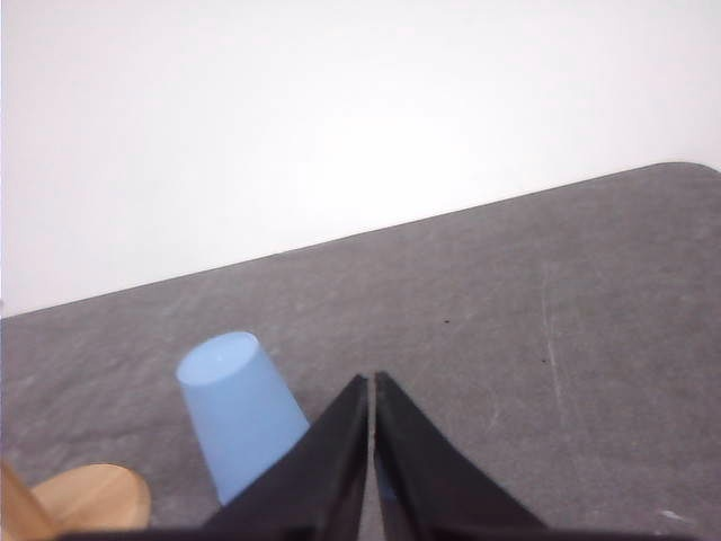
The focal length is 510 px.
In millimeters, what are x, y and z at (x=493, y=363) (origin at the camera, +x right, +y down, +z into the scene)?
(105, 80, 435)

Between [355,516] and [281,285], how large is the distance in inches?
23.63

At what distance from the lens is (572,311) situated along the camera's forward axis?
0.47 m

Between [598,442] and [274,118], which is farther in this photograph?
[274,118]

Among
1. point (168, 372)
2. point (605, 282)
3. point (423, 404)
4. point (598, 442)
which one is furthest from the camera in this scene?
point (168, 372)

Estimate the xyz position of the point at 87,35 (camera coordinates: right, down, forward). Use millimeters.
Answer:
(-374, -308, 675)

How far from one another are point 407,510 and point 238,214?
73.9cm

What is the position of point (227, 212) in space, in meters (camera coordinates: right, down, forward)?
(-0.218, -0.086, 0.774)

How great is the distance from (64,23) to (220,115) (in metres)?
0.23

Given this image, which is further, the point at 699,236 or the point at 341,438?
the point at 699,236

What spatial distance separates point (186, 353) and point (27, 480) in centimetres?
18.8

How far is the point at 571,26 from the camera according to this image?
0.64m

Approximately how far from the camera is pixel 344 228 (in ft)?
2.55

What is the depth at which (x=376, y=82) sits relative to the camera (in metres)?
0.68

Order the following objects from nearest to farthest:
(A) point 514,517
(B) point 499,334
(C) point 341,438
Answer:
(A) point 514,517 → (C) point 341,438 → (B) point 499,334

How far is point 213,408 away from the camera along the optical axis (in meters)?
0.33

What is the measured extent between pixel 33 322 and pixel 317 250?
464 mm

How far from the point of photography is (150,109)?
0.71 m

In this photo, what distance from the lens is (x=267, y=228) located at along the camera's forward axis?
0.78 metres

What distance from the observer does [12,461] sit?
0.49 m

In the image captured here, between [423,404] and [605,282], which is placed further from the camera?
[605,282]

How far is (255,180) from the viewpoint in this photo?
752 millimetres

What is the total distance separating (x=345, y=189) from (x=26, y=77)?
1.516ft
